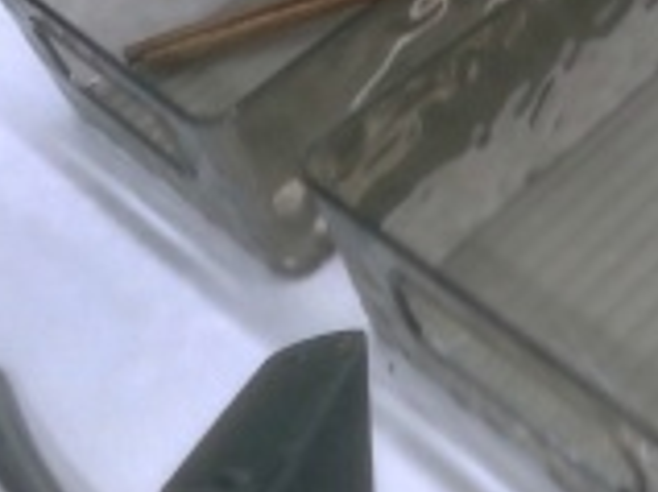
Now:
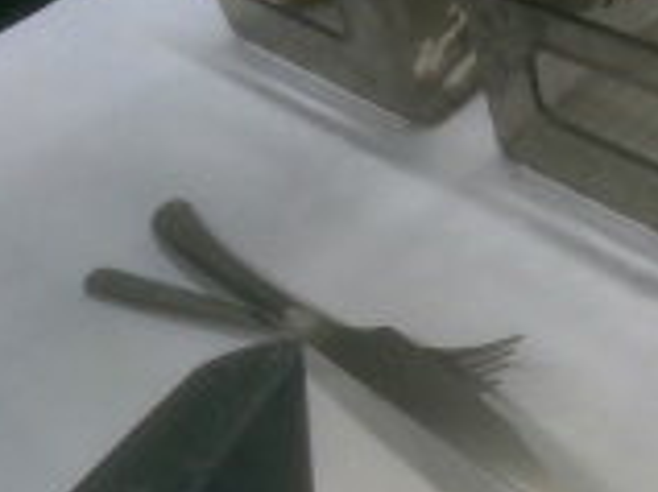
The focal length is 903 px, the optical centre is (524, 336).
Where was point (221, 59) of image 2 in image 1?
[59, 143]
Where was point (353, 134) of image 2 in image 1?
[206, 278]
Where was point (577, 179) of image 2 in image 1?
[459, 392]
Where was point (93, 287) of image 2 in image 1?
out of view
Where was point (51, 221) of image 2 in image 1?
out of view
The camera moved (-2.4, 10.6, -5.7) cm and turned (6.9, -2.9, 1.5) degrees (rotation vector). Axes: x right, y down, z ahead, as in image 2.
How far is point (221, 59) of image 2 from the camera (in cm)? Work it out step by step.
Same point in image 1: (59, 143)
Lens distortion: small
Without the rotation = (59, 143) rotated by (-6.9, 2.9, -1.5) degrees = (119, 269)
Disparity in y = 269 - 59 = 210 px
Pixels from centre = 269 - 336 = -67 px
Depth = (focal length · move down - pixels from centre · move ahead) / disparity = (903 · 10.6 - (-67) · (-5.7)) / 210 = (9571.8 - 381.9) / 210 = 9189.9 / 210 = 43.8 cm
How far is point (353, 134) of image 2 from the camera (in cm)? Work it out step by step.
Same point in image 1: (206, 278)
Lens distortion: small
Without the rotation = (206, 278) rotated by (-6.9, 2.9, -1.5) degrees = (257, 395)
Disparity in y = 395 - 134 = 261 px
Pixels from centre = 395 - 336 = 59 px
Depth = (focal length · move down - pixels from centre · move ahead) / disparity = (903 · 10.6 - 59 · (-5.7)) / 261 = (9571.8 - (-336.3)) / 261 = 9908.1 / 261 = 38.0 cm
